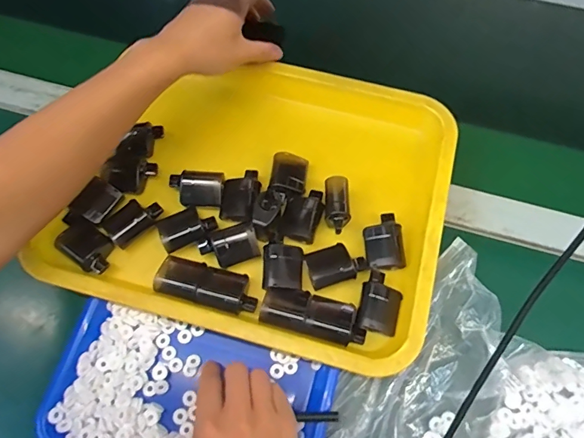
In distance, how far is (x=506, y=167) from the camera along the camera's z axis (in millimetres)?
596

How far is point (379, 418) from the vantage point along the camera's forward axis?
405 mm

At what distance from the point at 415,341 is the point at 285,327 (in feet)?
0.372

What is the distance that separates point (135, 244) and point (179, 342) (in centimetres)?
10.7

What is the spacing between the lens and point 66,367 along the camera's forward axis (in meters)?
0.405

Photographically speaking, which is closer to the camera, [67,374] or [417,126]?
[67,374]

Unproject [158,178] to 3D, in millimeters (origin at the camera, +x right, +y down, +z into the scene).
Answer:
(-143, -44, 473)

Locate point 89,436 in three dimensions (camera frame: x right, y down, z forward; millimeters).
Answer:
(-179, 192, 389)

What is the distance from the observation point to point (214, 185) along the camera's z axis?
448mm

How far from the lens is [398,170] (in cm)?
46.1

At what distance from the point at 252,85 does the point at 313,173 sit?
0.399 feet

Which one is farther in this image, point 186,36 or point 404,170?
point 404,170

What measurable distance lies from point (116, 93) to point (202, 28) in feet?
0.343

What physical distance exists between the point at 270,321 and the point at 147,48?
0.279 metres

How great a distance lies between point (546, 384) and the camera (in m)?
0.418

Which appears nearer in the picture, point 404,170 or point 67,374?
point 67,374

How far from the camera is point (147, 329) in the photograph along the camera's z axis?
16.95 inches

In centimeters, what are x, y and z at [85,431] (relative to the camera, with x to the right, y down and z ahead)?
(-18.4, 19.0, 39.3)

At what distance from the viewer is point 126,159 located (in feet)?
1.577

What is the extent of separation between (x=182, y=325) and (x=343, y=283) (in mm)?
166

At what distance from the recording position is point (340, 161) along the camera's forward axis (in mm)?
476
